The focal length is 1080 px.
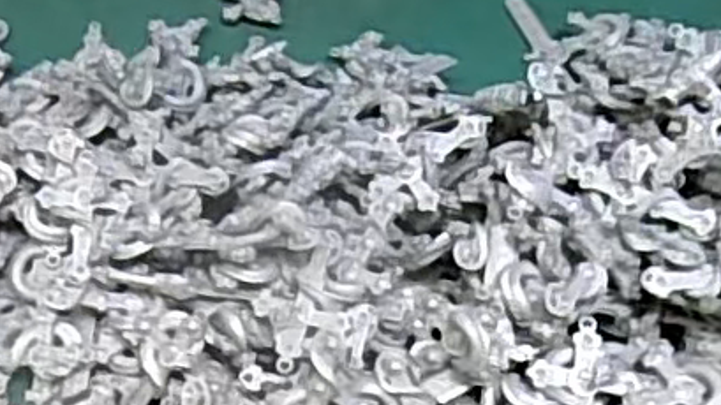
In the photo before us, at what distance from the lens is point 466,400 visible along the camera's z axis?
1.178ft

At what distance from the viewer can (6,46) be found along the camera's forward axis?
0.500 meters

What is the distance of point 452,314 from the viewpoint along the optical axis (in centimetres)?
35.2

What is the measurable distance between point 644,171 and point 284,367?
14.3 centimetres

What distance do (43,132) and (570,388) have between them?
21.7 centimetres

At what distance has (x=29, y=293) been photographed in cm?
39.6

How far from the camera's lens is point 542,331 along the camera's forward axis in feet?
1.169

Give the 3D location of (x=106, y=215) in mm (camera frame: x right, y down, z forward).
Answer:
(-94, 5, 391)

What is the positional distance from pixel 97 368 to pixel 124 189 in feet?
0.227

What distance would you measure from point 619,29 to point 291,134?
20.0 cm

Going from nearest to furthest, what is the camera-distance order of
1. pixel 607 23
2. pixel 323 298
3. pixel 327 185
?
pixel 323 298
pixel 327 185
pixel 607 23

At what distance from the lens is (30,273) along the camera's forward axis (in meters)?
0.399

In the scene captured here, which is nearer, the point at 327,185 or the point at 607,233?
the point at 607,233

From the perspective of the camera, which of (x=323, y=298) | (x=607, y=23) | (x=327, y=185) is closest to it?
(x=323, y=298)

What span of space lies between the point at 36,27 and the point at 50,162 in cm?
13.5

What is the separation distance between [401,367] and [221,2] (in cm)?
25.7

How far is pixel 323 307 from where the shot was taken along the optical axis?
36.6 centimetres

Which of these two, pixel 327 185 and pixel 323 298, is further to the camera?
pixel 327 185

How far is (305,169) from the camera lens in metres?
0.404

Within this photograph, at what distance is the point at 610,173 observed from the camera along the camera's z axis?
0.394 metres

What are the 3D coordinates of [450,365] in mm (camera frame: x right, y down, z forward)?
(29, 54, 360)

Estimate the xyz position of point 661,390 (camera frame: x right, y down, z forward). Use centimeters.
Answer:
(9.4, 5.9, 35.0)
